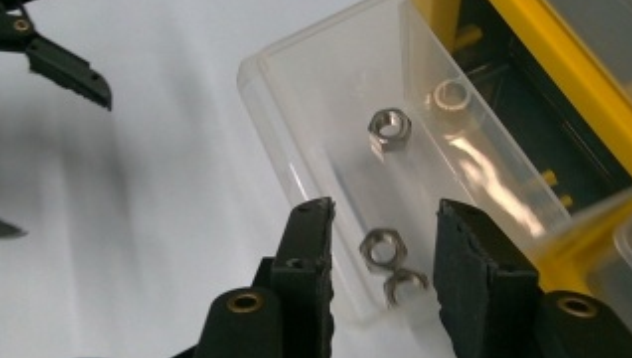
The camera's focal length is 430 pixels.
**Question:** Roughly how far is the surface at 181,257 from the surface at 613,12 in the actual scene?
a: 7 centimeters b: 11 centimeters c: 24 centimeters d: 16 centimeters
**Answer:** c: 24 centimeters

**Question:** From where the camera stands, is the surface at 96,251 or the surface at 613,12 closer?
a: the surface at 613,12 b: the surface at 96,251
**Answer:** a: the surface at 613,12

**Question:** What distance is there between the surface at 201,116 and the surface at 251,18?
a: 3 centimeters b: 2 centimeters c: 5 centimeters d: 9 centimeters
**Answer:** d: 9 centimeters

